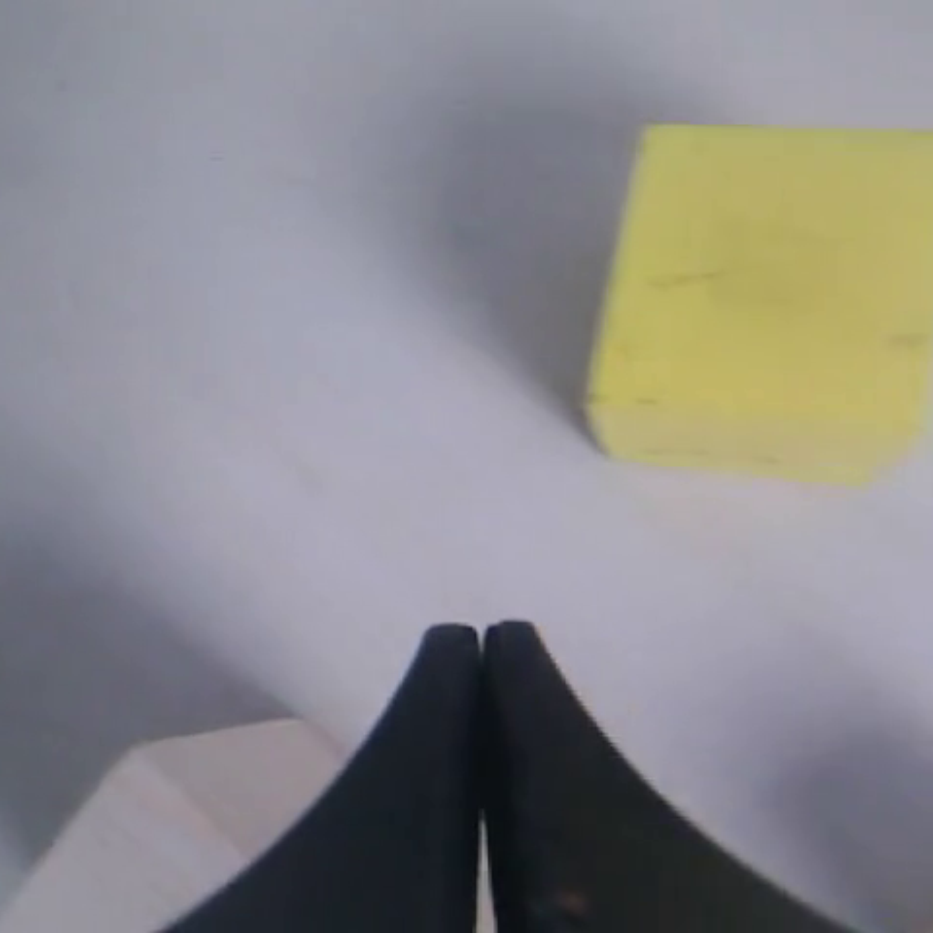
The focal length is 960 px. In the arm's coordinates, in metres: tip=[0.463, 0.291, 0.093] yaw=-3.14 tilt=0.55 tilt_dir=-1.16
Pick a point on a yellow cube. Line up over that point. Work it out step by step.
Yellow cube: at (772, 321)
Where the gripper would land: (580, 636)
Gap right in the picture ≈ 0.041 m
Gap up in the picture ≈ 0.062 m
Picture right, in the arm's axes = (cos(yaw), sin(yaw)) = (cos(-3.14), sin(-3.14)) = (-1.000, -0.002)
Picture up, in the arm's axes = (-sin(yaw), cos(yaw)) = (0.002, -1.000)
Move = gap right × picture right + gap up × picture up = 0.041 × (-1.000, -0.002) + 0.062 × (0.002, -1.000) = (-0.041, -0.062) m
New position = tip + move = (0.463, 0.291) + (-0.041, -0.062) = (0.422, 0.229) m
Length of the move = √((-0.041)² + (-0.062)²) = 0.074 m
Lined up before moving (within 0.02 m)? 0.074 ≥ 0.02, so no
